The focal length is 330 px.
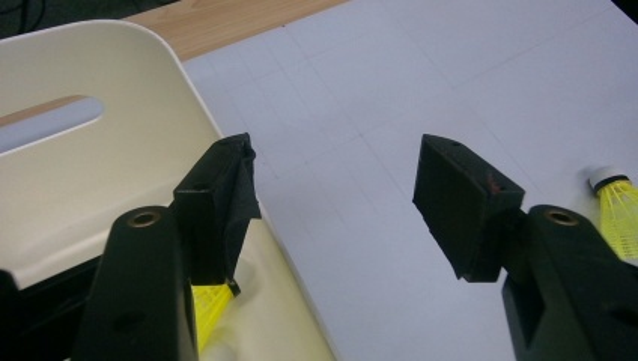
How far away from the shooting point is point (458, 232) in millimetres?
88

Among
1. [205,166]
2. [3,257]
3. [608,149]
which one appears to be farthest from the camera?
[608,149]

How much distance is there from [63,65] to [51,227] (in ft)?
0.479

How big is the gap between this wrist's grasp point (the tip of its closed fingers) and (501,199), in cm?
5.0

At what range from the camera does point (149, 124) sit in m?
0.213

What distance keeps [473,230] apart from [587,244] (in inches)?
0.89

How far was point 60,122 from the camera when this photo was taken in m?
0.284

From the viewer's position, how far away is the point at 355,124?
0.317m

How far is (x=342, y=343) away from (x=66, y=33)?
25.1 cm

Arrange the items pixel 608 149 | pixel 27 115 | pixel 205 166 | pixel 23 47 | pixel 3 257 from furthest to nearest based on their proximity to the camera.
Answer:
1. pixel 608 149
2. pixel 27 115
3. pixel 3 257
4. pixel 23 47
5. pixel 205 166

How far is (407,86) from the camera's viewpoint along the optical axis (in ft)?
1.114

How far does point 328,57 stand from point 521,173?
0.224 meters

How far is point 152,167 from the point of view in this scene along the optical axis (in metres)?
0.254

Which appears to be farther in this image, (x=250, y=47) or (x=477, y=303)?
(x=250, y=47)

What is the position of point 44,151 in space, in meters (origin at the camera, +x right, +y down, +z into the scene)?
(-0.162, -0.018, 0.191)

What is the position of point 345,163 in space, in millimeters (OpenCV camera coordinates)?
(24, -16, 301)

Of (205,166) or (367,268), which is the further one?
(367,268)

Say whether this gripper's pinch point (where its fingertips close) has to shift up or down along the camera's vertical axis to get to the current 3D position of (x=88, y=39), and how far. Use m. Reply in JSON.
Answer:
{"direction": "up", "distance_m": 0.061}

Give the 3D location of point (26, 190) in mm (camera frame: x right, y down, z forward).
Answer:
(-187, 6, 207)

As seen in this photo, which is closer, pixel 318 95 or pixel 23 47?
pixel 23 47

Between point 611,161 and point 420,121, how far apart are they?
0.202 meters

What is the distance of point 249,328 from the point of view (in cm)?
24.0

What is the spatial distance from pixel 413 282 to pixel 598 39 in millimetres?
389

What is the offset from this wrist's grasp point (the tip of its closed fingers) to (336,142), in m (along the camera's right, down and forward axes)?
(0.011, -0.032, 0.200)

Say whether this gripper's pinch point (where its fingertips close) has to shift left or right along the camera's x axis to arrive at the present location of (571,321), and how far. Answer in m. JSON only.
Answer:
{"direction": "right", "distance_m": 0.036}

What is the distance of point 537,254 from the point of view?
66 mm

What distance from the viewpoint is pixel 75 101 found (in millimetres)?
293
